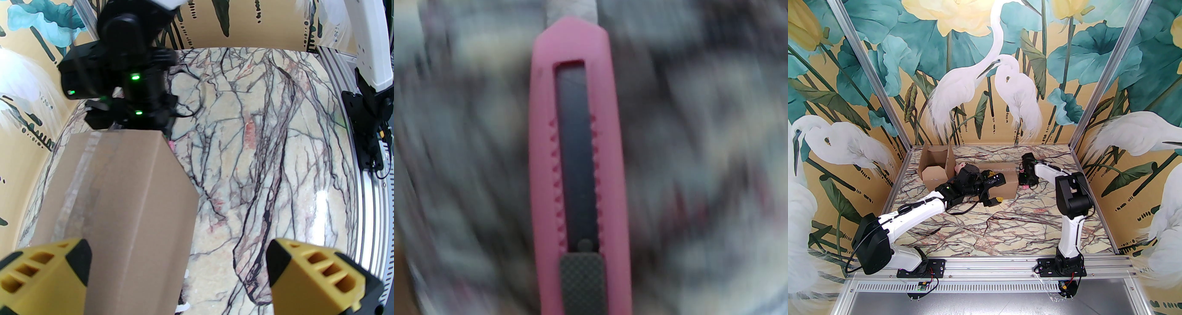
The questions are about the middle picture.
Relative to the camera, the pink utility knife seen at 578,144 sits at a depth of 8 cm.
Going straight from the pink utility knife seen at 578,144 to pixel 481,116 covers 4 cm.
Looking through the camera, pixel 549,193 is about 8 cm away.
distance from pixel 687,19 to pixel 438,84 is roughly 9 cm
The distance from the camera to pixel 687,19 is 9 cm.
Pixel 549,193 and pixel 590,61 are 4 cm apart.
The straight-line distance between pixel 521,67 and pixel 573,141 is 3 cm.
